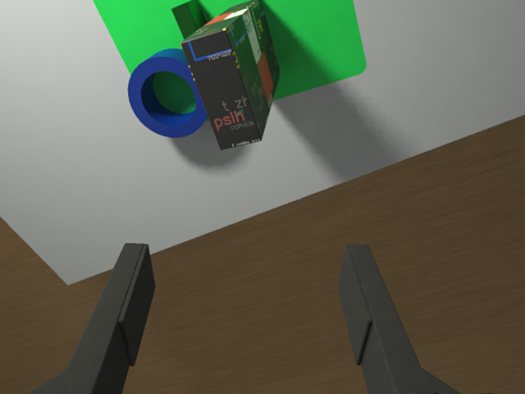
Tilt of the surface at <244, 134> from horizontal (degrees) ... 0°
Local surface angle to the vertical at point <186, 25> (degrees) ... 90°
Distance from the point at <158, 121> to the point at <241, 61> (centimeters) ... 25 centimeters
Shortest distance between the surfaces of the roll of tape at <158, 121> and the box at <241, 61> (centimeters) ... 5 centimeters
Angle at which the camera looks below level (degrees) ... 57°
